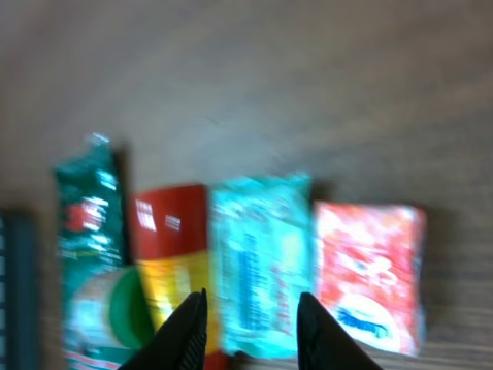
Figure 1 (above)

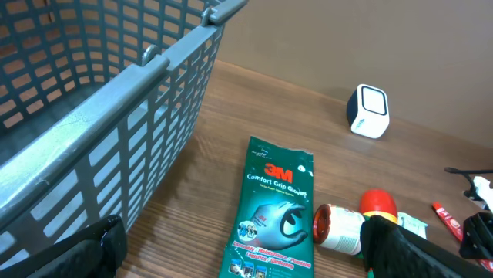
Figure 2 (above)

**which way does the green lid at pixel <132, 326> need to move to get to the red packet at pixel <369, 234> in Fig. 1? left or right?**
right

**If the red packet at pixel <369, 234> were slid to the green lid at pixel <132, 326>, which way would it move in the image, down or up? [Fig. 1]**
down

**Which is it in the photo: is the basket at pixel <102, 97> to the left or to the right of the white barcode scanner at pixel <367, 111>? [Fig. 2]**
left

